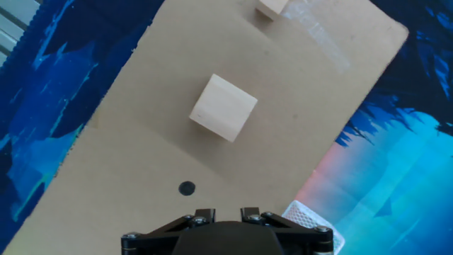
Prompt: Is the small light tan wooden block at (x=225, y=105) more than 30 mm wide, edge to edge? Answer yes or no.
Response: yes

Prompt: So how far away from us is the small light tan wooden block at (x=225, y=105) in this picture? (Unit: millimetres)
Response: 372

